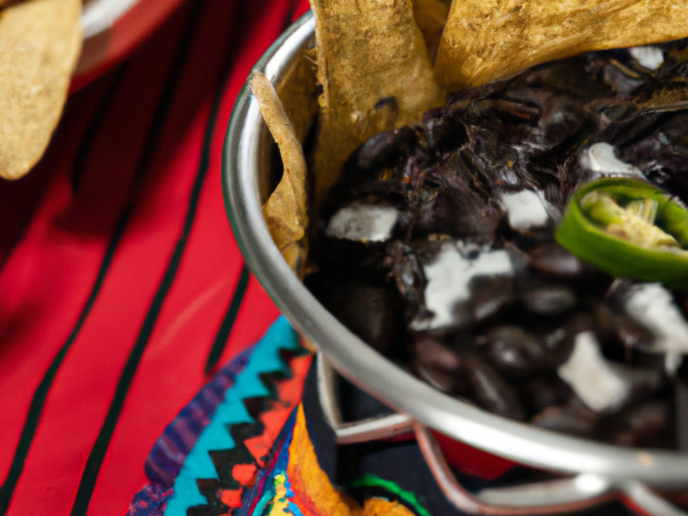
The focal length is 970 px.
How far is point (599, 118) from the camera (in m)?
0.210
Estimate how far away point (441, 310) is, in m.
0.184
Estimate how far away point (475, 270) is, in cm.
18.8
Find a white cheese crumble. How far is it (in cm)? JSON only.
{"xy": [458, 278], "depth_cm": 18.7}
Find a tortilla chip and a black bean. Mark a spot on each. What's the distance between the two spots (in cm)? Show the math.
Tortilla chip: at (359, 42), depth ≈ 20.8 cm
Black bean: at (568, 418), depth ≈ 16.6 cm
Offset in the image plane ≈ 8.0 cm
Depth offset = 20.8 - 16.6 = 4.2 cm
Straight-line distance = sqrt(offset in the image plane^2 + depth offset^2) = sqrt(8.0^2 + 4.2^2) = 9.0 cm
